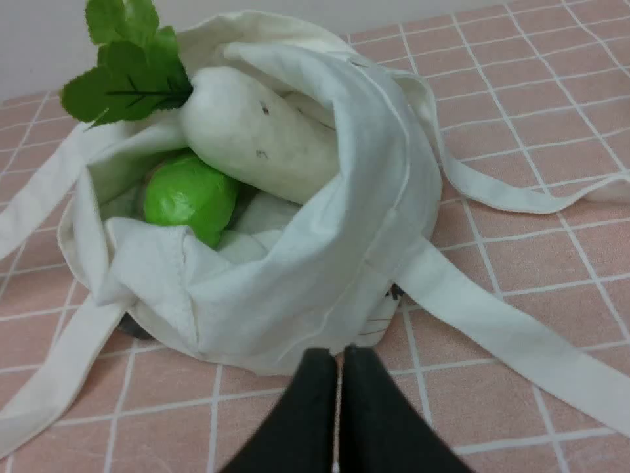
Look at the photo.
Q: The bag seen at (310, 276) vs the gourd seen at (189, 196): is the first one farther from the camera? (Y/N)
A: N
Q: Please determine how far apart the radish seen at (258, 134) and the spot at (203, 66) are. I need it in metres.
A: 0.061 metres
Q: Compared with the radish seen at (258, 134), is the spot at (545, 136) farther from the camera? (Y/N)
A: Y
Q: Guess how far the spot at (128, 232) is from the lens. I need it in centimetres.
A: 25.7 centimetres
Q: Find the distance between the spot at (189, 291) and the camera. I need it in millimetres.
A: 229 millimetres
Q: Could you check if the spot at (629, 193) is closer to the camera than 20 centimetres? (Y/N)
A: N
